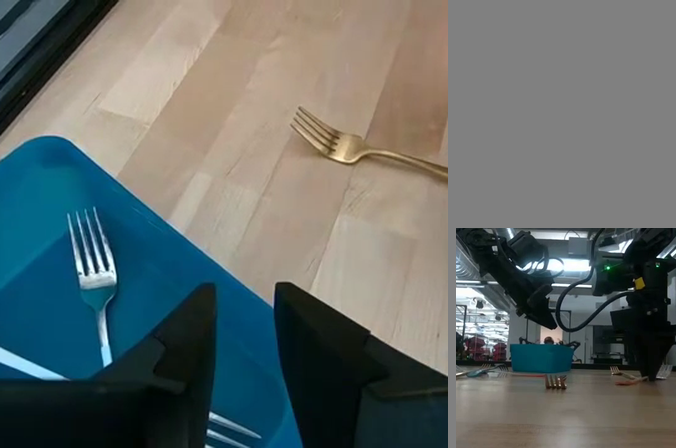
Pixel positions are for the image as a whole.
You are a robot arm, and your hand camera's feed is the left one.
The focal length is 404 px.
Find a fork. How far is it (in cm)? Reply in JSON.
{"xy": [94, 266], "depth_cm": 23.3}
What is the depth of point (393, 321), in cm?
21.2
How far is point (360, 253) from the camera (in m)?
0.233
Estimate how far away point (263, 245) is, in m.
0.239
